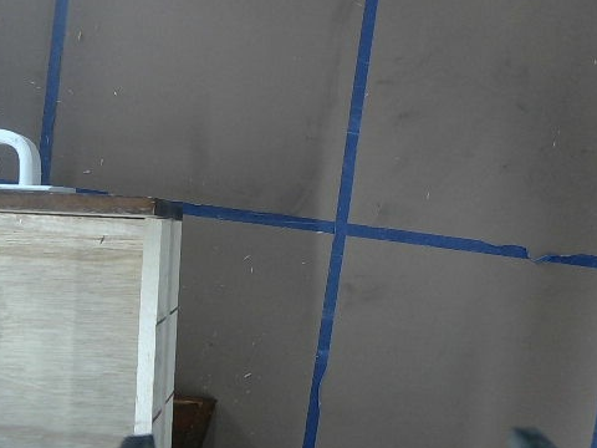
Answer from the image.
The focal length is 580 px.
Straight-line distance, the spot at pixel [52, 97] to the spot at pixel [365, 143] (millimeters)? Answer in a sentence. The spot at pixel [52, 97] and the spot at pixel [365, 143] sit about 250 mm from each other.
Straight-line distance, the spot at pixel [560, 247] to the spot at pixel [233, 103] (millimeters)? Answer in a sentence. The spot at pixel [560, 247] and the spot at pixel [233, 103] sit about 286 mm from each other.
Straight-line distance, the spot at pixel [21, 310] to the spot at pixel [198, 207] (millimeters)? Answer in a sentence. The spot at pixel [21, 310] and the spot at pixel [198, 207] sit about 162 mm from each other.
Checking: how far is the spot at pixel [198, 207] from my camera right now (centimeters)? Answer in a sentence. The z-distance from the camera to the spot at pixel [198, 207] is 46.3 cm.
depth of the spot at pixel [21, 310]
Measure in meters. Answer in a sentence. The z-distance from the camera to the spot at pixel [21, 310] is 0.343 m.
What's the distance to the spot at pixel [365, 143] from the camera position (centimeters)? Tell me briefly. The spot at pixel [365, 143] sits 46.2 cm from the camera.
